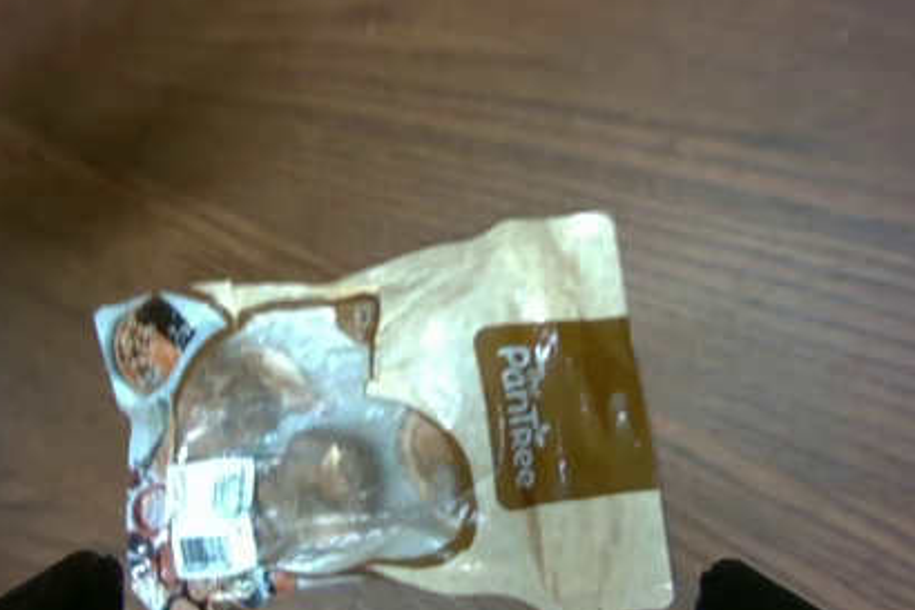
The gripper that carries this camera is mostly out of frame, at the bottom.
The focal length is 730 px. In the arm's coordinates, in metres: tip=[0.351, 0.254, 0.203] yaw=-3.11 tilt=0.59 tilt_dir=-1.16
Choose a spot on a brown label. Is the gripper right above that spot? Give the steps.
Brown label: at (570, 434)
Where the gripper would land: (537, 472)
Gap right in the image ≈ 0.012 m
Gap up in the image ≈ 0.015 m
Image right, in the arm's axes = (cos(yaw), sin(yaw)) = (cos(-3.11), sin(-3.11)) = (-1.000, -0.032)
Image up, in the arm's axes = (-sin(yaw), cos(yaw)) = (0.032, -1.000)
Move = gap right × image right + gap up × image up = 0.012 × (-1.000, -0.032) + 0.015 × (0.032, -1.000) = (-0.012, -0.015) m
New position = tip + move = (0.351, 0.254) + (-0.012, -0.015) = (0.339, 0.239) m
Distance to move = √((-0.012)² + (-0.015)²) = 0.019 m
Lined up (within 0.02 m)? 0.019 < 0.02, so yes
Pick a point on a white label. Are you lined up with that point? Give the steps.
White label: at (213, 483)
Where the gripper would land: (537, 472)
Gap right in the image ≈ -0.132 m
Gap up in the image ≈ -0.007 m
Image right, in the arm's axes = (cos(yaw), sin(yaw)) = (cos(-3.11), sin(-3.11)) = (-1.000, -0.032)
Image up, in the arm's axes = (-sin(yaw), cos(yaw)) = (0.032, -1.000)
Move = gap right × image right + gap up × image up = -0.132 × (-1.000, -0.032) + (-0.007) × (0.032, -1.000) = (0.132, 0.011) m
New position = tip + move = (0.351, 0.254) + (0.132, 0.011) = (0.483, 0.265) m
Distance to move = √(0.132² + 0.011²) = 0.132 m
Lined up (within 0.02 m)? 0.132 ≥ 0.02, so no
